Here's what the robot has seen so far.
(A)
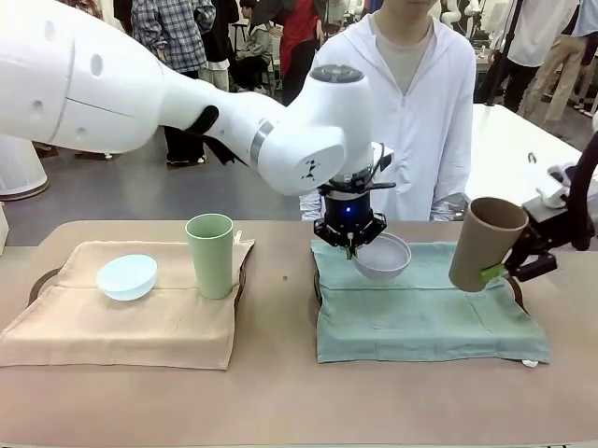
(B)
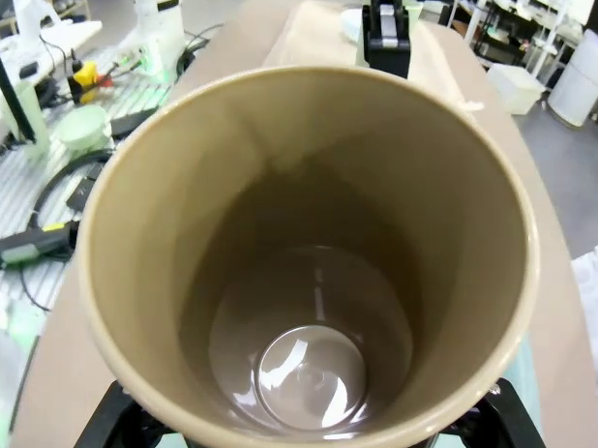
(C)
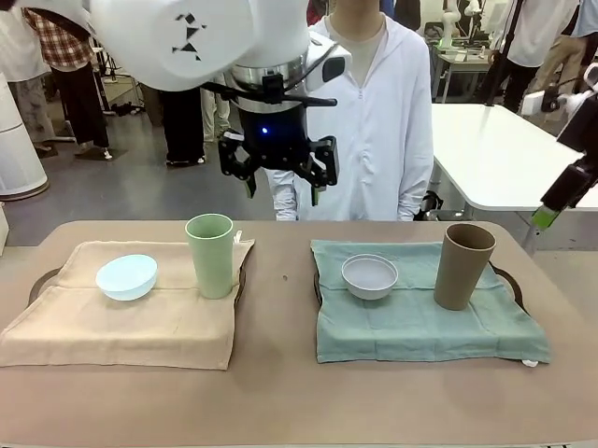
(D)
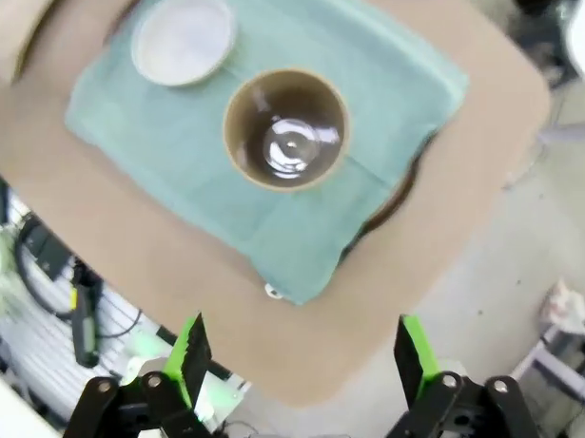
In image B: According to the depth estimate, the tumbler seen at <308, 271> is 152 millimeters from the camera.
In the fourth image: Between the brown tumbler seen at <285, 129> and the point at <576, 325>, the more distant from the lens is the point at <576, 325>.
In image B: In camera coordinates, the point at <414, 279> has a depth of 125 millimeters.
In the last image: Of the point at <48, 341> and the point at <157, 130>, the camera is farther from the point at <48, 341>.
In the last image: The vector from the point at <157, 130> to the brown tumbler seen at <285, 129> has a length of 154 millimeters.
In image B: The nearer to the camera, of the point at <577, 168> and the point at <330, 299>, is the point at <330, 299>.
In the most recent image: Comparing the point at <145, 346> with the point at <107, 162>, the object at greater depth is the point at <145, 346>.
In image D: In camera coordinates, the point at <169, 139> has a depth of 383 millimeters.
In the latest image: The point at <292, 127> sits 371 millimeters from the camera.
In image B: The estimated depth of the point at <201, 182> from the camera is 113 millimeters.
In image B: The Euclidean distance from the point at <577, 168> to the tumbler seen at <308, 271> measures 2679 millimeters.
